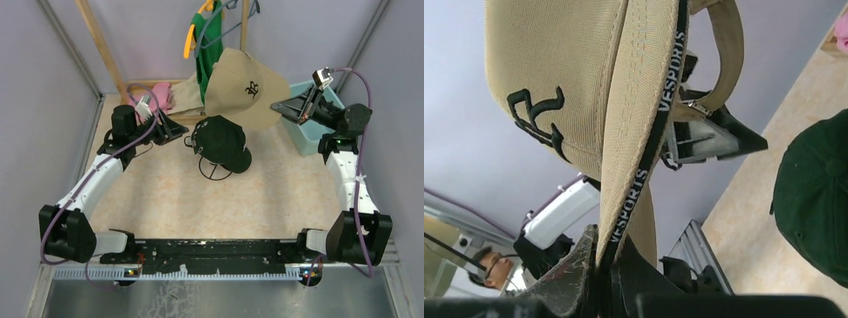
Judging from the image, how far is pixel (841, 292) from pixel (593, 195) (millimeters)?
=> approximately 396 mm
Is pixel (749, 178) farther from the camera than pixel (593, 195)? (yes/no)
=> yes
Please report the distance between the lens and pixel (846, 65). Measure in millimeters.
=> approximately 700 mm
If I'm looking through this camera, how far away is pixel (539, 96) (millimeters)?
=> approximately 174 mm
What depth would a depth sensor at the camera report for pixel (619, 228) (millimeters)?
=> approximately 96 mm
